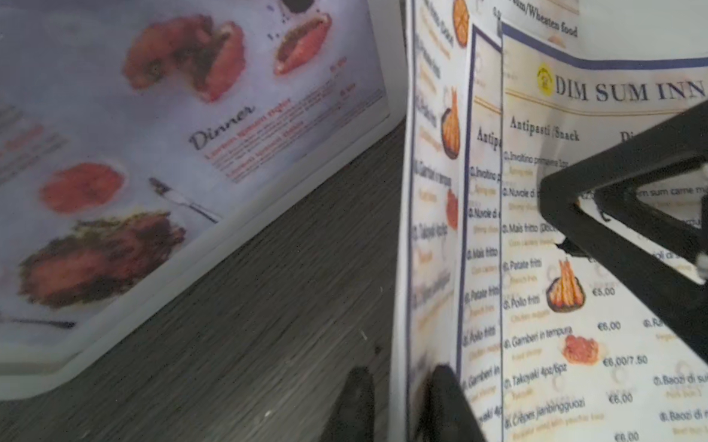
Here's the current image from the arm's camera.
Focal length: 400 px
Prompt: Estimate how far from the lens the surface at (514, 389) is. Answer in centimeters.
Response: 15.2 cm

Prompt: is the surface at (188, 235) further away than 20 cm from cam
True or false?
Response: False

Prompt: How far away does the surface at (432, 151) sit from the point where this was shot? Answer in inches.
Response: 4.0 in

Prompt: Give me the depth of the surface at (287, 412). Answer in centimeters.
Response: 16.3 cm

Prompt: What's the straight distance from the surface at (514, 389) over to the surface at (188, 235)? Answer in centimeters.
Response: 12.7 cm

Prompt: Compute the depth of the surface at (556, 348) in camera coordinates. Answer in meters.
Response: 0.155 m

